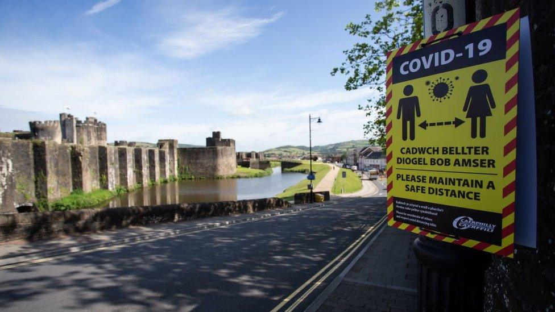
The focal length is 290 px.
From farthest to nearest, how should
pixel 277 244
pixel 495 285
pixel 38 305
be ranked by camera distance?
pixel 277 244, pixel 38 305, pixel 495 285

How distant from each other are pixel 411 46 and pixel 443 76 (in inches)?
15.0

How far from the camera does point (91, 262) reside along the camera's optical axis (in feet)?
22.8

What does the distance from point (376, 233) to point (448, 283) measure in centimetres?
989

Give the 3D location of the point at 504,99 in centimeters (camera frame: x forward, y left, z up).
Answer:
(154, -119, 30)

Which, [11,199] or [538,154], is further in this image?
[11,199]

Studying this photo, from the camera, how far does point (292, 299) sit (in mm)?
5324

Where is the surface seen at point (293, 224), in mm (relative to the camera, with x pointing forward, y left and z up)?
(12789, -705, -2995)

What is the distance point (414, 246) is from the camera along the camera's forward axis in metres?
2.00

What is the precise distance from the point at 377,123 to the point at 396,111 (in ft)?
45.6

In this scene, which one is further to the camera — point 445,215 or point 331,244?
point 331,244

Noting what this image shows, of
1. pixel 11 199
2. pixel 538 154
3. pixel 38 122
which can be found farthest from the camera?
pixel 38 122

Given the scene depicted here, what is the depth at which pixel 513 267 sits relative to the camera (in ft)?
7.00

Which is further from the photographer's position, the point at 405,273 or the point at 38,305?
the point at 405,273

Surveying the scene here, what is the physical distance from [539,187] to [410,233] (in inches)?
382

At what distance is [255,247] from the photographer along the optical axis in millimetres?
8594

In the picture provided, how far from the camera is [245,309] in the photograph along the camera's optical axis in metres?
4.91

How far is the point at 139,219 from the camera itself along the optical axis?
37.6 ft

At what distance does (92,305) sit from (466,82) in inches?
235

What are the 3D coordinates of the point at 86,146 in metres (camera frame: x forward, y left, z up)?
(28.62, 18.64, 0.94)

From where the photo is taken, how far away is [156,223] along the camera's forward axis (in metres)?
12.0

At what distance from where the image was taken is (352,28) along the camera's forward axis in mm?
15461

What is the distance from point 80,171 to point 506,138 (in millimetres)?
31918
